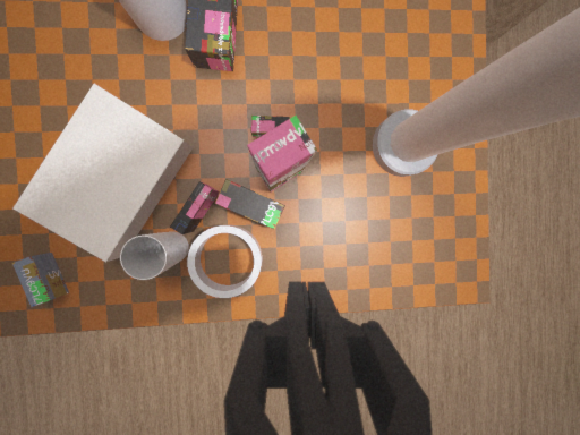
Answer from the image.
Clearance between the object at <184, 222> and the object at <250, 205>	1.0 cm
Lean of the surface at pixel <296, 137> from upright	90°
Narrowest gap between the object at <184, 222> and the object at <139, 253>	1.0 cm
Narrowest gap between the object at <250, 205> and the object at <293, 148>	1.0 cm
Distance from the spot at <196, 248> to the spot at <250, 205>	9.2 cm
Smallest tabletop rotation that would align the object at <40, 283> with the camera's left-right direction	70°
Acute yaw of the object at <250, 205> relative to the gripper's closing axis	24°
